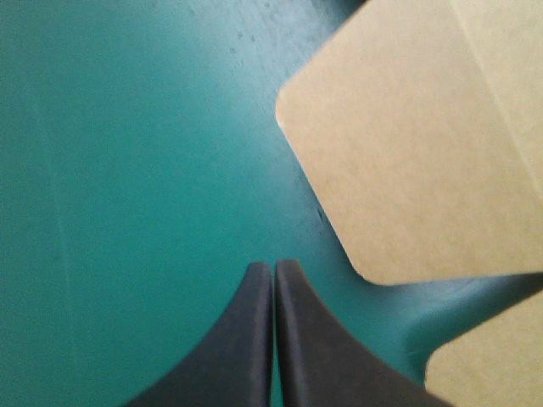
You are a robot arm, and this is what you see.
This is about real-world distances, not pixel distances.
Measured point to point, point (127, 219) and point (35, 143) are ten centimetres apart.
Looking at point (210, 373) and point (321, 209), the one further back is point (321, 209).
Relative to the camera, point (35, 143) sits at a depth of thirty-two centimetres.
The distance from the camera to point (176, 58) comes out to thirty-one centimetres.
